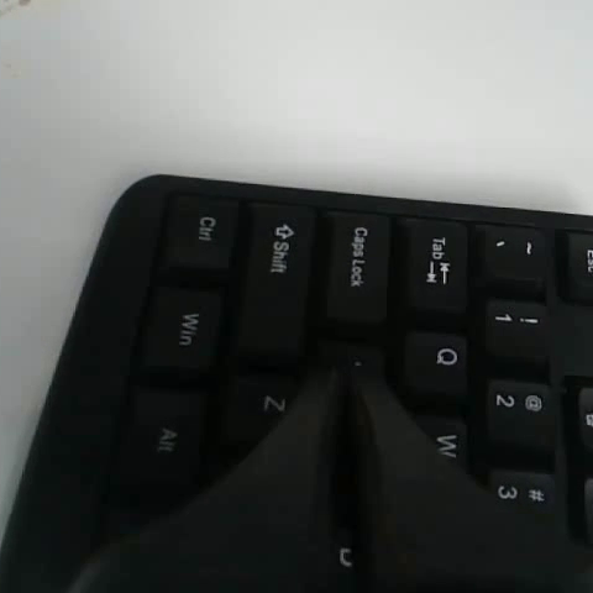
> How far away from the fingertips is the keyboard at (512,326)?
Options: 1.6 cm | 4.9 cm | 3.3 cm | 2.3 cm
4.9 cm
